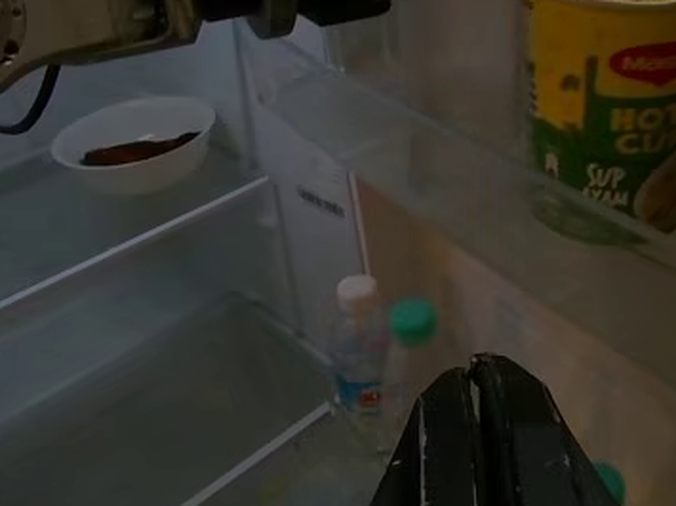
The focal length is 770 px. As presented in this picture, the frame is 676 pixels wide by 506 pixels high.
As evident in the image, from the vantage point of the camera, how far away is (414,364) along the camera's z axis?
18.16 inches

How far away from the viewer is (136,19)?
0.847 feet

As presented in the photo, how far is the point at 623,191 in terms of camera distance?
263 millimetres

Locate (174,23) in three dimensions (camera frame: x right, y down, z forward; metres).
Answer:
(-0.053, -0.076, 0.258)

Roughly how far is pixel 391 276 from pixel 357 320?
93 mm

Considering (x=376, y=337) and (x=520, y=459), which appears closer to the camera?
(x=520, y=459)

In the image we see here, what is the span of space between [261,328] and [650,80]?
60.7 cm

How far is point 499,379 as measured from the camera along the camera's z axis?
0.090 m

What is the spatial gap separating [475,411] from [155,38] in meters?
0.214

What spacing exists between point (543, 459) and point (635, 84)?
0.623 feet

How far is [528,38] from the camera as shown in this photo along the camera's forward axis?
25.6 cm

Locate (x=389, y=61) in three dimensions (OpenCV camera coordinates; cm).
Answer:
(3.2, -11.7, 46.6)

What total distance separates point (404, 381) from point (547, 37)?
276 millimetres

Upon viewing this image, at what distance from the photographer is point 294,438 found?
0.663 m

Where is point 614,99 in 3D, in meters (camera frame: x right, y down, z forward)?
(0.090, -0.050, 0.241)

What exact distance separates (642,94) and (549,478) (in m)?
0.194

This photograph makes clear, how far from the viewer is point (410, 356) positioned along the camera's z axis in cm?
45.9

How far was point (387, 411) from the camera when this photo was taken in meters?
0.507

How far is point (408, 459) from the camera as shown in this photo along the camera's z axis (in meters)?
0.082
